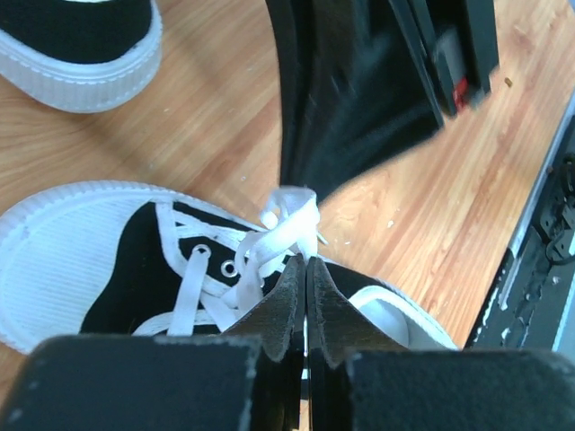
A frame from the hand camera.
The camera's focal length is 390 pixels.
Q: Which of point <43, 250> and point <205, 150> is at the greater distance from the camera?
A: Point <205, 150>.
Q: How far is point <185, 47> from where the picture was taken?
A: About 245 mm.
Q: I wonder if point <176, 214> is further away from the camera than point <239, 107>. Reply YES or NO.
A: NO.
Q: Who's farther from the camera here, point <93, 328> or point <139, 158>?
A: Point <139, 158>.
